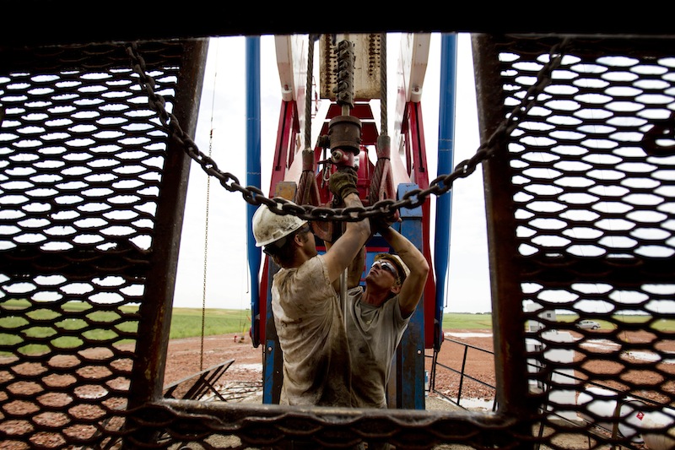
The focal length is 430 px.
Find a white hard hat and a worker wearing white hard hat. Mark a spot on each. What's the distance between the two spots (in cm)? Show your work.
White hard hat: pixel (273, 225), depth ≈ 215.1 cm
Worker wearing white hard hat: pixel (312, 300), depth ≈ 205.4 cm
Offset in the image plane ≈ 41.0 cm
Depth offset = 215.1 − 205.4 = 9.7 cm
Distance = √(offset in the image plane² + depth offset²) = √(41.0² + 9.7²) = 42.1 cm
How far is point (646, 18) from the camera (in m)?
1.045
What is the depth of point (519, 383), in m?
1.510
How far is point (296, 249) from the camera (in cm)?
220.5
